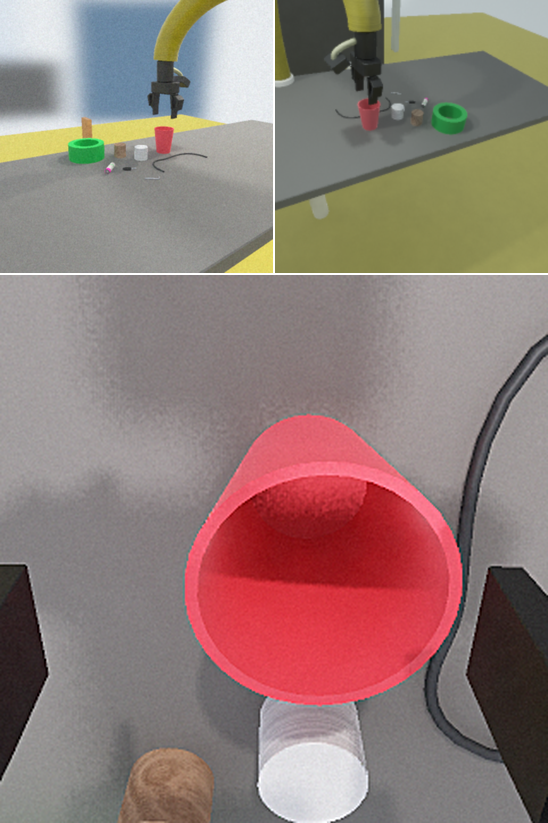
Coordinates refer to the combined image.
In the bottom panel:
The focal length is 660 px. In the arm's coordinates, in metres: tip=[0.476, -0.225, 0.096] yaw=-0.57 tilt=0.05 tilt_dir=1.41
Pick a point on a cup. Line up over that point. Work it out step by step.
Cup: pixel (321, 570)
Where the gripper would land: (266, 446)
Error right in the picture: about 0.019 m
Error up in the picture: about -0.037 m
Picture right, in the arm's axes = (cos(yaw), sin(yaw)) = (cos(-0.57), sin(-0.57)) = (0.842, -0.540)
Picture up, in the arm's axes = (-sin(yaw), cos(yaw)) = (0.540, 0.842)
Move = error right * picture right + error up * picture up = 0.019 * (0.842, -0.540) + (-0.037) * (0.540, 0.842) = (-0.004, -0.041) m
Target = tip + move = (0.476, -0.225) + (-0.004, -0.041) = (0.472, -0.266) m
Length of the move = sqrt((-0.004)^2 + (-0.041)^2) = 0.041 m
Lined up already (within 0.02 m)? 0.041 >= 0.02, so no
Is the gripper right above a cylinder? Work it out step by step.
Cylinder: pixel (310, 760)
Where the gripper would land: (266, 446)
Error right in the picture: about 0.018 m
Error up in the picture: about -0.105 m
Picture right, in the arm's axes = (cos(yaw), sin(yaw)) = (cos(-0.57), sin(-0.57)) = (0.842, -0.540)
Picture up, in the arm's axes = (-sin(yaw), cos(yaw)) = (0.540, 0.842)
Move = error right * picture right + error up * picture up = 0.018 * (0.842, -0.540) + (-0.105) * (0.540, 0.842) = (-0.042, -0.098) m
Target = tip + move = (0.476, -0.225) + (-0.042, -0.098) = (0.434, -0.323) m
Length of the move = sqrt((-0.042)^2 + (-0.098)^2) = 0.107 m
Lined up (within 0.02 m)? 0.107 >= 0.02, so no
